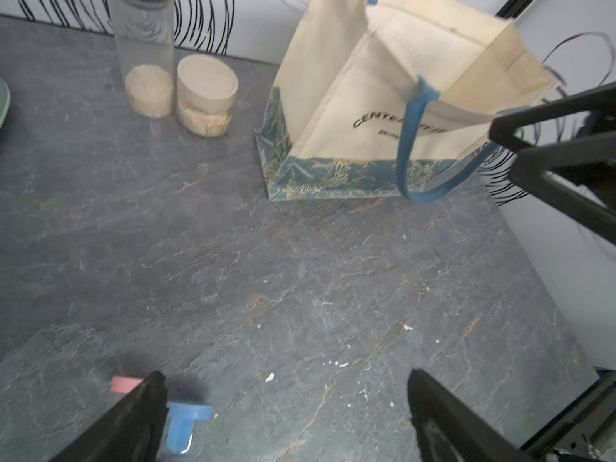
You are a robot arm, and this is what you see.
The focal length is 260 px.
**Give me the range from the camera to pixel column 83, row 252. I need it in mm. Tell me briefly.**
Estimated at 258 millimeters.

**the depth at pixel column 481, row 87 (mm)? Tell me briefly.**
Close to 431 millimeters.

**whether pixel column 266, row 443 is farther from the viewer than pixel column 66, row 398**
Yep

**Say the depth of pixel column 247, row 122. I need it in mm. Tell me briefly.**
435 millimeters.

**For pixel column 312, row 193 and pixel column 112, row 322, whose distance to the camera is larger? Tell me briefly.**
I think pixel column 312, row 193.

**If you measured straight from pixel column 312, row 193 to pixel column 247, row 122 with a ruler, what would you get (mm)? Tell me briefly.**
162 millimeters or so.

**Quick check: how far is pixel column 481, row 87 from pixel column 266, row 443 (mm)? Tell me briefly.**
About 547 millimeters apart.

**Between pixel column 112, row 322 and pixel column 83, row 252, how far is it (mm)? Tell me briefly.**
Just about 79 millimeters.

